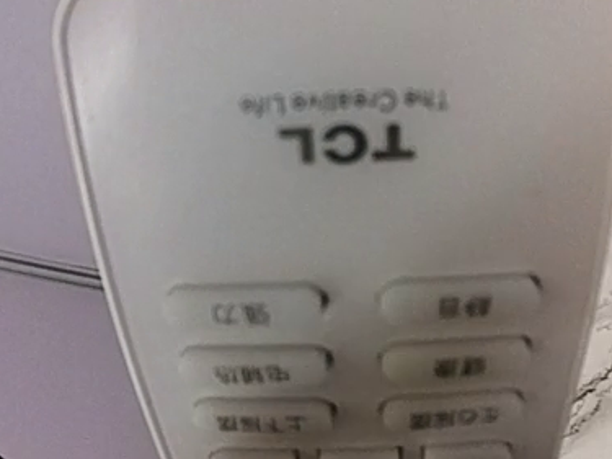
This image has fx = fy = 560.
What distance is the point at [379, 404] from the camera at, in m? Approx. 0.064 metres.
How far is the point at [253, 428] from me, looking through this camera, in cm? Approx. 6.6 centimetres.
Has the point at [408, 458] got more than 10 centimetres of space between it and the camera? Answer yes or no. No.
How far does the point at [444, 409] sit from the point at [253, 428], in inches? Approx. 0.9 inches.
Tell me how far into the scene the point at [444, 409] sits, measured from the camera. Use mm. Approx. 63 millimetres.
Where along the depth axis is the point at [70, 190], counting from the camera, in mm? Approx. 815 millimetres.
